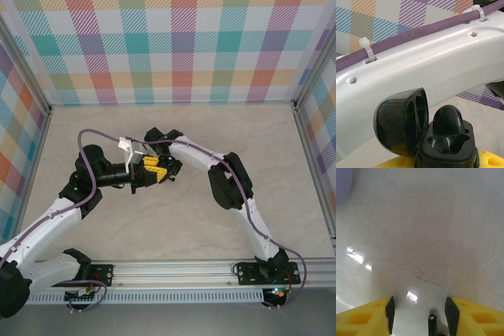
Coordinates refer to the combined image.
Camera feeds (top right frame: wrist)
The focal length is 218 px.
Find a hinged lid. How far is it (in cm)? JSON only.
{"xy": [402, 123], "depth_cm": 6.6}
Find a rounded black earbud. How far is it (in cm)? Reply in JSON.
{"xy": [448, 115], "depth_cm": 8.9}
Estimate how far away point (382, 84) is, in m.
0.14
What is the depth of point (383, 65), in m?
0.14
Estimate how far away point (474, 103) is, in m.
0.72
